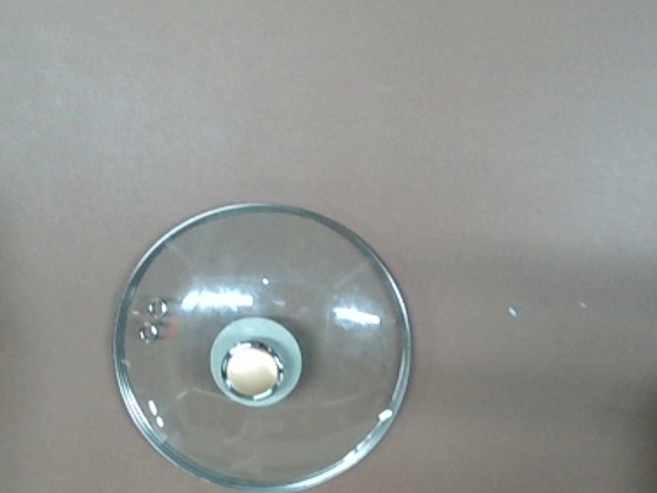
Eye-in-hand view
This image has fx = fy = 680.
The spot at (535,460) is 0.0 centimetres above the tabletop.
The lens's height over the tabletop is 53.8 centimetres.
